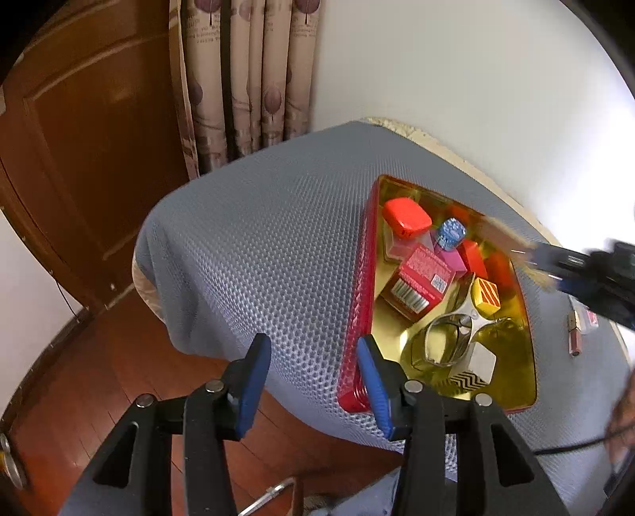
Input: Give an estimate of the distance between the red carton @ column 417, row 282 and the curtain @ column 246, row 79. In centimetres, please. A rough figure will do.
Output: 63 centimetres.
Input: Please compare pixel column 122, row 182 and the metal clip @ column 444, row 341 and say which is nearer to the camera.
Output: The metal clip @ column 444, row 341.
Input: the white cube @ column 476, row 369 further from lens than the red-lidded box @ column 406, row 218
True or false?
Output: False.
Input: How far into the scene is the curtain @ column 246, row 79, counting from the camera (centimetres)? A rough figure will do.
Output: 47 centimetres.
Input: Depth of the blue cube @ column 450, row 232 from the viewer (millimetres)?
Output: 237 millimetres.
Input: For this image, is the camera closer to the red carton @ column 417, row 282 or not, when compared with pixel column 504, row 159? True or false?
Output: True.
